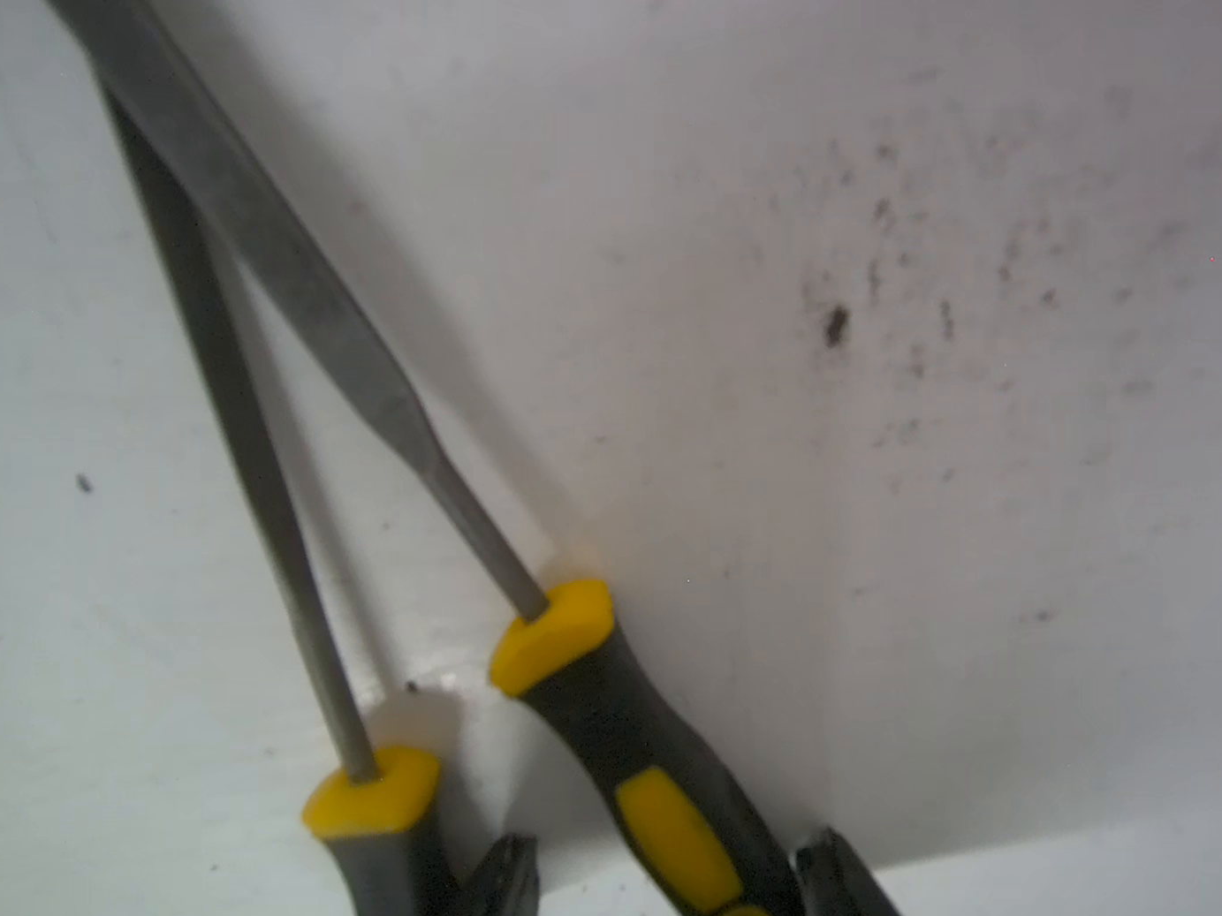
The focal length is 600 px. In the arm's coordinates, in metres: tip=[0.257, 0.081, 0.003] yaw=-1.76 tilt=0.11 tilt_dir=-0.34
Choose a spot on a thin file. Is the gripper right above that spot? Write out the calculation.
Thin file: at (375, 827)
Spot straight below the gripper: (658, 866)
Gap right in the picture: about -0.038 m
Gap up in the picture: about 0.018 m
Picture right, in the arm's axes = (cos(yaw), sin(yaw)) = (cos(-1.76), sin(-1.76)) = (-0.188, -0.982)
Picture up, in the arm's axes = (-sin(yaw), cos(yaw)) = (0.982, -0.188)
Move = gap right * picture right + gap up * picture up = -0.038 * (-0.188, -0.982) + 0.018 * (0.982, -0.188) = (0.025, 0.034) m
Target = tip + move = (0.257, 0.081) + (0.025, 0.034) = (0.282, 0.115) m
Length of the move = sqrt(0.025^2 + 0.034^2) = 0.042 m
Lined up (within 0.02 m)? 0.042 >= 0.02, so no
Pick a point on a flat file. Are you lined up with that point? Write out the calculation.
Flat file: at (649, 781)
Spot straight below the gripper: (658, 866)
Gap right in the picture: about -0.001 m
Gap up in the picture: about 0.023 m
Picture right, in the arm's axes = (cos(yaw), sin(yaw)) = (cos(-1.76), sin(-1.76)) = (-0.188, -0.982)
Picture up, in the arm's axes = (-sin(yaw), cos(yaw)) = (0.982, -0.188)
Move = gap right * picture right + gap up * picture up = -0.001 * (-0.188, -0.982) + 0.023 * (0.982, -0.188) = (0.023, -0.003) m
Target = tip + move = (0.257, 0.081) + (0.023, -0.003) = (0.280, 0.078) m
Length of the move = sqrt(0.023^2 + (-0.003)^2) = 0.023 m
Lined up (within 0.02 m)? 0.023 >= 0.02, so no
